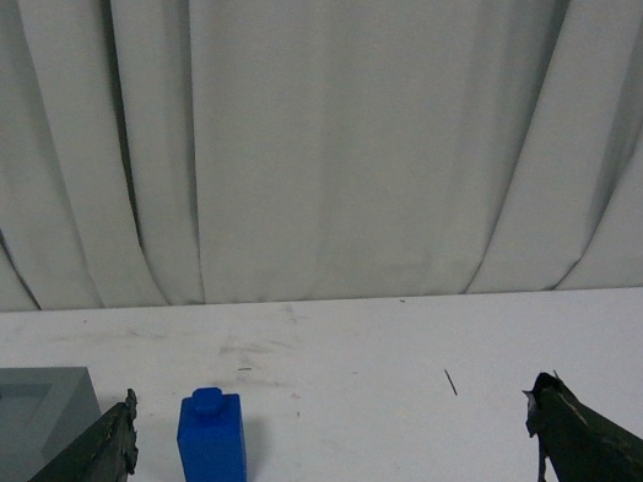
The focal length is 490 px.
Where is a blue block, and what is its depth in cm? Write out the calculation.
Location: (212, 448)
Edge pixels: (179, 446), (243, 440)
Span in pixels = sqrt((243 - 179)^2 + (446 - 440)^2) = 64 px
True span: about 4.6 cm
Depth = focal length * true span / span in pixels = 490 * 4.6 / 64 = 35.2 cm
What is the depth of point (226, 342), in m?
0.559
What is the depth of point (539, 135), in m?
0.486
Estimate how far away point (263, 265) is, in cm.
58.5
